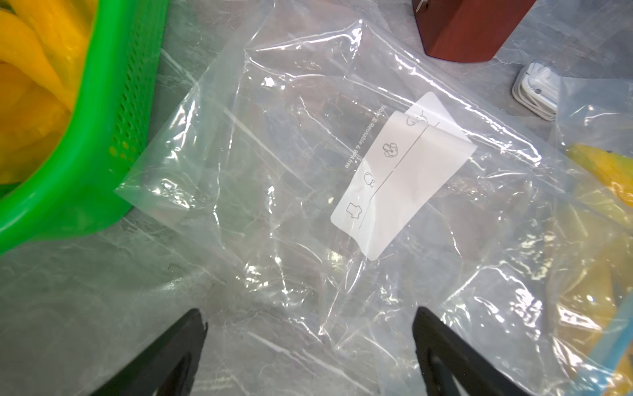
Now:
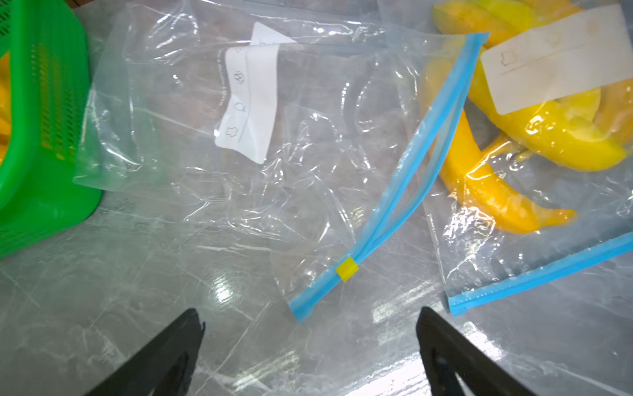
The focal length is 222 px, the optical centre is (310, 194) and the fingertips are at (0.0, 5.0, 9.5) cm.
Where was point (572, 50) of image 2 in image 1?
out of view
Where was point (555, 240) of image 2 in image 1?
out of view
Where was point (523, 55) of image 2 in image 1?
out of view
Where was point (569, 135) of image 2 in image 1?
out of view
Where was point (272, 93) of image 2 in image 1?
[427, 193]
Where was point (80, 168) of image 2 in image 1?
[132, 175]
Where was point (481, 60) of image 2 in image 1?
out of view
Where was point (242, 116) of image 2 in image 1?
[369, 192]
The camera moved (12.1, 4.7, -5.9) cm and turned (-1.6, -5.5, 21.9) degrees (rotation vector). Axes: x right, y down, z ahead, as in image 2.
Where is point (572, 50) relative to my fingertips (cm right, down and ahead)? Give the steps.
Match in image 1: out of view, so can't triangulate
Depth by eye ≈ 15.8 cm
Right of the camera ≈ 18.8 cm
Down from the camera ≈ -9.6 cm
From the fingertips = (right, down, depth) - fingertips = (18.8, -9.6, 15.8) - (0.0, 5.0, 9.5) = (18.8, -14.6, 6.3) cm
Between the fingers? no
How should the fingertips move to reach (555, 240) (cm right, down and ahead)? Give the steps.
Match in image 1: out of view, so can't triangulate
Depth by eye ≈ 19.5 cm
Right of the camera ≈ 21.6 cm
Down from the camera ≈ 3.8 cm
From the fingertips = (right, down, depth) - fingertips = (21.6, 3.8, 19.5) - (0.0, 5.0, 9.5) = (21.6, -1.2, 10.0) cm
Between the fingers? no
